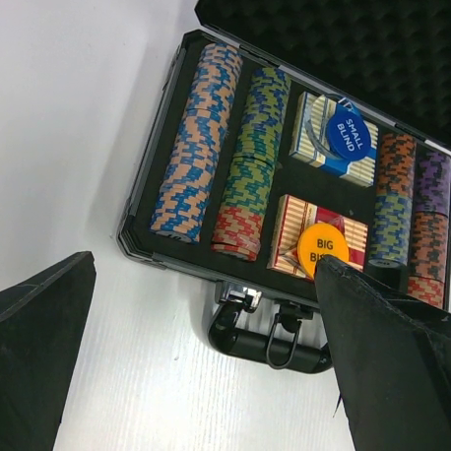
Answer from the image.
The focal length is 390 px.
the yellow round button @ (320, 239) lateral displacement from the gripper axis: right: 9.7 cm
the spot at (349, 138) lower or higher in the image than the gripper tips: higher
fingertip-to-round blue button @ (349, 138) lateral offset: right: 13.3 cm
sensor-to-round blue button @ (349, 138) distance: 34.9 cm
